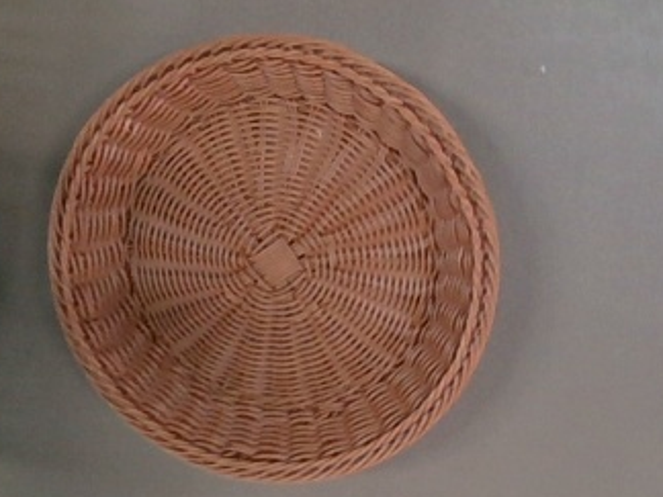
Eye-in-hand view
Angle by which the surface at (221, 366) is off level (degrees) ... 3 degrees
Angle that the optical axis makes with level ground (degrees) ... 77 degrees
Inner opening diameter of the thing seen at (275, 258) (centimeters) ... 27 centimetres
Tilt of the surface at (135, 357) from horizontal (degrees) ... 55 degrees
